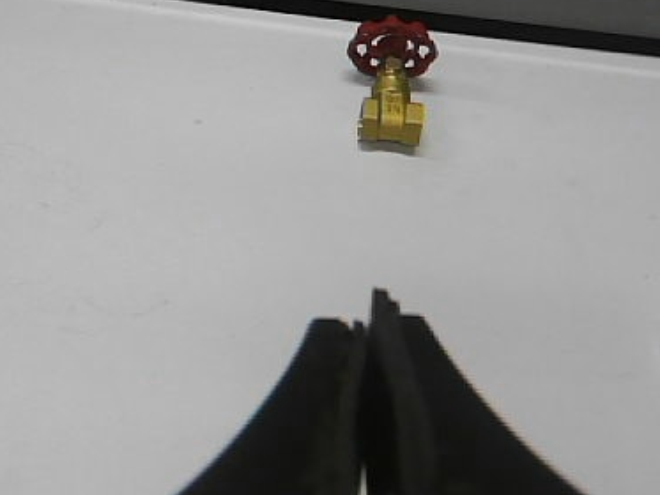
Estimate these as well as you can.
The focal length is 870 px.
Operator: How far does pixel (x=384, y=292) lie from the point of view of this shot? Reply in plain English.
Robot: Along the camera's viewing axis, pixel (x=384, y=292) is 416 millimeters out.
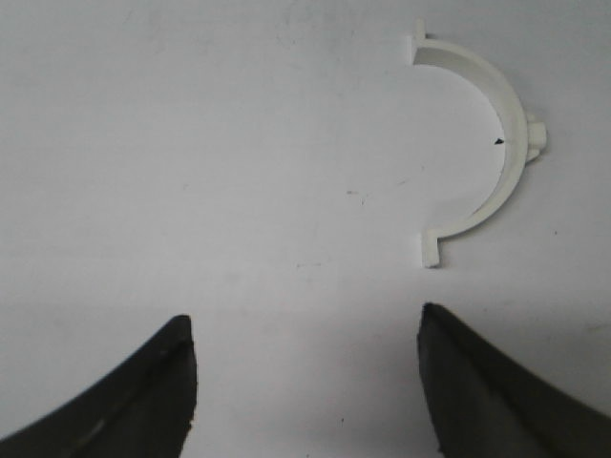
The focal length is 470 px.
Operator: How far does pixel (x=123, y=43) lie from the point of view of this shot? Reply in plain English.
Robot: Along the camera's viewing axis, pixel (x=123, y=43) is 330 millimeters out.
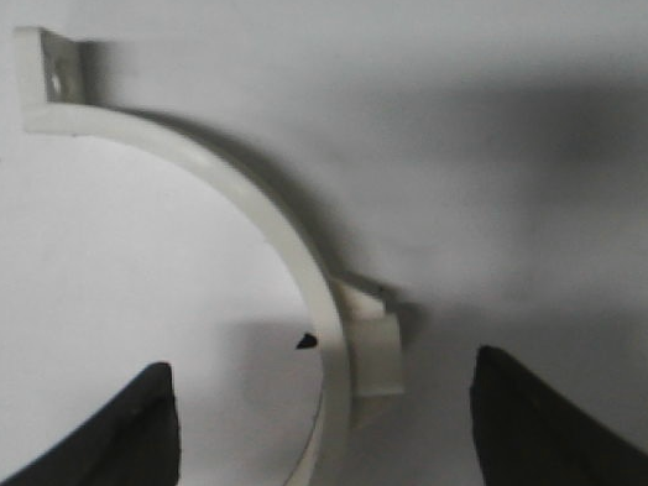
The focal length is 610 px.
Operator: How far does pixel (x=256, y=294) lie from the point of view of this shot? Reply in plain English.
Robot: Along the camera's viewing axis, pixel (x=256, y=294) is 150 millimeters out.
